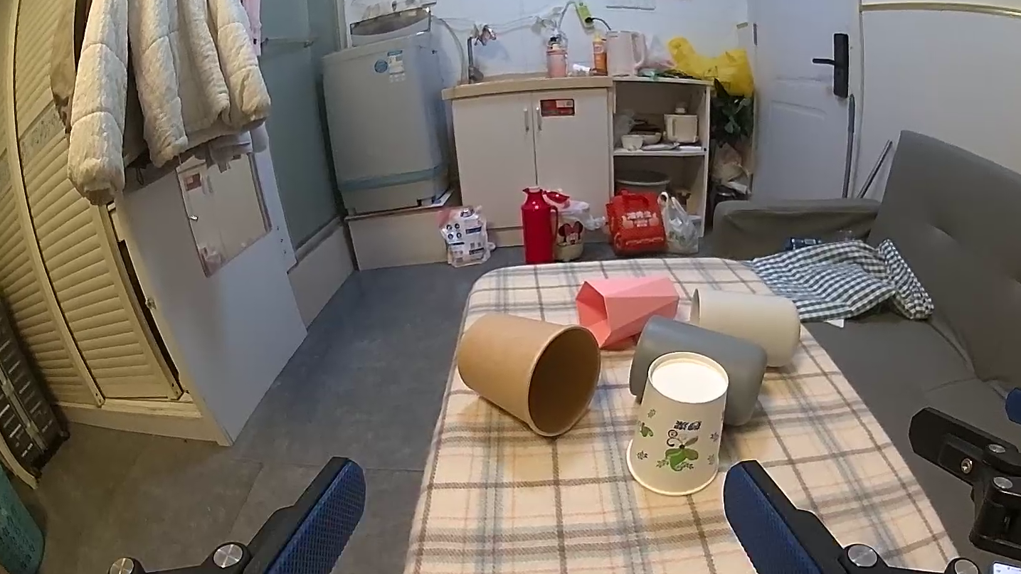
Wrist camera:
Input: With sorted(objs, key=lambda o: -o.x), would the grey cup seen at (x=742, y=375) appear after or before a detection at the image's centre column?
[A] before [B] after
Output: [A]
Input: If the arm must approach the grey cup seen at (x=742, y=375) from the side without crossing over the brown paper cup seen at (x=531, y=373) in the image, should it come from the left or right?
[A] right [B] left
Output: [A]
Input: A box must be placed so both the brown paper cup seen at (x=531, y=373) and the cream cup seen at (x=748, y=318) are to its right in the image. Which one should it sit just beside, the cream cup seen at (x=748, y=318) or the brown paper cup seen at (x=531, y=373)?
[A] the brown paper cup [B] the cream cup
Output: [A]
Input: Scanning this image right to left, as in Arabic, would you reach the cream cup seen at (x=748, y=318) before or after the centre?
[A] before [B] after
Output: [A]
